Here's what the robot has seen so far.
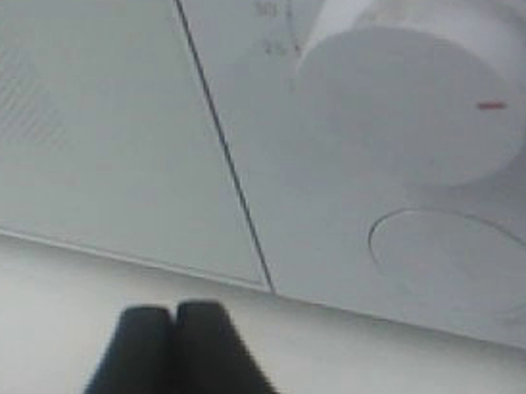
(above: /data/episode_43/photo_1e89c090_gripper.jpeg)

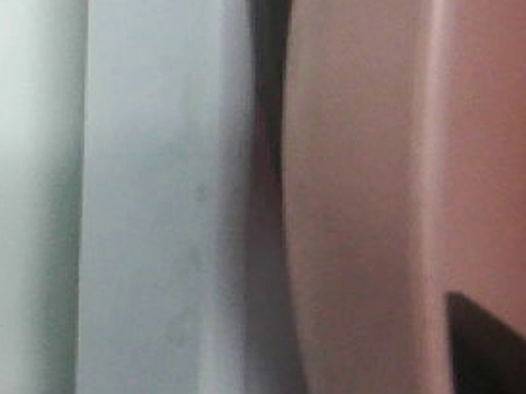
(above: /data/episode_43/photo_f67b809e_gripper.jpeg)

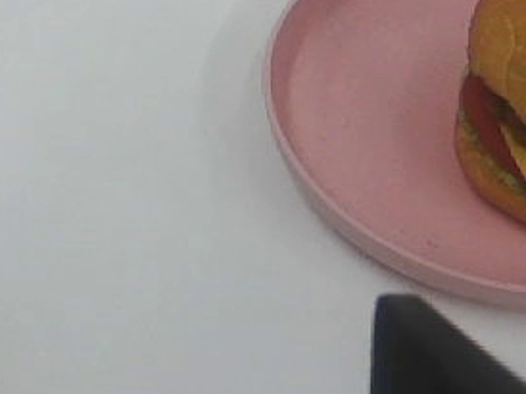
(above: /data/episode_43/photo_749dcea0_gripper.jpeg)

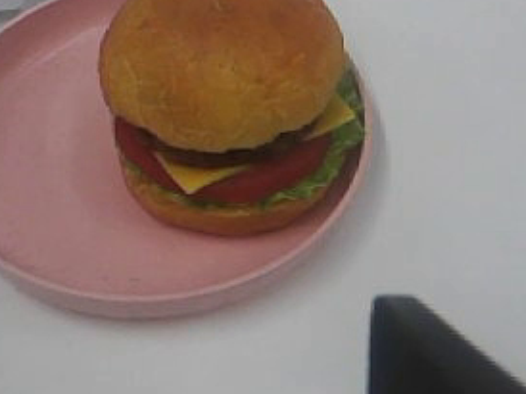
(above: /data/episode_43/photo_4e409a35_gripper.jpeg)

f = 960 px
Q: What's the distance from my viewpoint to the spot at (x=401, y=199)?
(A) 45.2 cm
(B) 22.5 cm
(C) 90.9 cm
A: (A)
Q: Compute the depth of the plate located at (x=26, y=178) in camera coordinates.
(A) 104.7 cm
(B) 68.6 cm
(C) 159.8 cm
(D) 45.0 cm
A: (D)
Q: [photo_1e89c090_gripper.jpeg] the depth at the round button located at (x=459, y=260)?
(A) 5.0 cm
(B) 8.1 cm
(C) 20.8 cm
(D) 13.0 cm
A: (C)
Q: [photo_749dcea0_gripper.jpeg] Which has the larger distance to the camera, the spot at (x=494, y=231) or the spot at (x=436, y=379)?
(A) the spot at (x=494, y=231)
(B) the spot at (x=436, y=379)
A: (A)
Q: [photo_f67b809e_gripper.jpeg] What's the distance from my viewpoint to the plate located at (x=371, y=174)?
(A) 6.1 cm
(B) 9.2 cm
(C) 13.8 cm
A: (B)
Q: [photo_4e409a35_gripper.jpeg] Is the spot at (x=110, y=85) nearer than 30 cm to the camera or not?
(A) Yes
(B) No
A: (B)
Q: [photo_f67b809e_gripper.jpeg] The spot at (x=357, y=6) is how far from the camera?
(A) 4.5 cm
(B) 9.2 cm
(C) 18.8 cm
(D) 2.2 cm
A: (B)
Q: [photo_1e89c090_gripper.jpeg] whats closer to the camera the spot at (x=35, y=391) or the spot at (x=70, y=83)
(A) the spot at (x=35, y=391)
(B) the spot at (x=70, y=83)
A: (B)
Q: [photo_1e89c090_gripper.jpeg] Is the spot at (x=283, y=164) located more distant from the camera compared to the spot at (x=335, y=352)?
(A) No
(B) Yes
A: (A)
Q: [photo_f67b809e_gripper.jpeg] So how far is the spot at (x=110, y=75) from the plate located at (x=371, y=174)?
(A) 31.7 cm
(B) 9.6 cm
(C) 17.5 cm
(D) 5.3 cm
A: (D)
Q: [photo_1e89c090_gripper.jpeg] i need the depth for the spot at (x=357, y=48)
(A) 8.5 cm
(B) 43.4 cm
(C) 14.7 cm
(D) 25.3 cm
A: (C)
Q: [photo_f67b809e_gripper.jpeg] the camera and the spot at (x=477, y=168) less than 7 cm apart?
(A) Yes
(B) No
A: (B)
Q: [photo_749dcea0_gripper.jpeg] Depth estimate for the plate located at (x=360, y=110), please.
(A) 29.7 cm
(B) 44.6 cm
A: (B)
